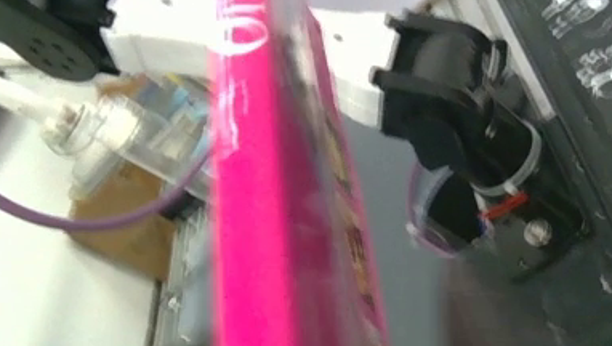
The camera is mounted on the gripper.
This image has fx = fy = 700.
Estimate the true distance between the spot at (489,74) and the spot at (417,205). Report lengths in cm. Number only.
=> 17.3
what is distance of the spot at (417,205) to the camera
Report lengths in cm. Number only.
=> 60.8
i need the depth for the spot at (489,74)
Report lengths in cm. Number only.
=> 46.7
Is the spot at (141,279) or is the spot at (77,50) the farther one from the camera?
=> spot at (141,279)
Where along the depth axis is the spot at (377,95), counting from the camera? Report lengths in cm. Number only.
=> 44.8
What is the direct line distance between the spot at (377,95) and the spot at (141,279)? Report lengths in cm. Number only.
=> 259.2
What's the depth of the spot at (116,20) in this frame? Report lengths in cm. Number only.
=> 47.7
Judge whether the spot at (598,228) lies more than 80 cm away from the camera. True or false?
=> False.
